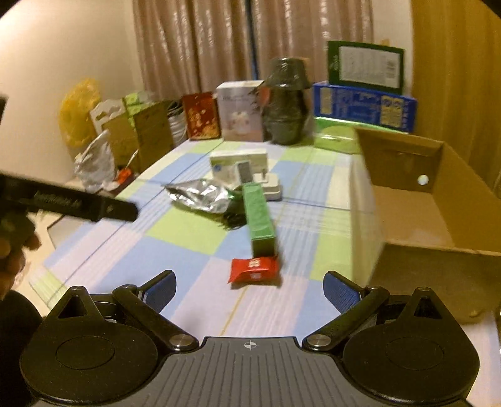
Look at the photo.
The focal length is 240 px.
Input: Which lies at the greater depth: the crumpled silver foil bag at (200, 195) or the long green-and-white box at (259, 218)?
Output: the crumpled silver foil bag
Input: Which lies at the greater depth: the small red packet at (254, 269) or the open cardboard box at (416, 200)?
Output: the open cardboard box
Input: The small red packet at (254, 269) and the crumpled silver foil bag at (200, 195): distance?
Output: about 201 mm
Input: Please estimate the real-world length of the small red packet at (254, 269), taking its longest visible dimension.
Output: about 59 mm
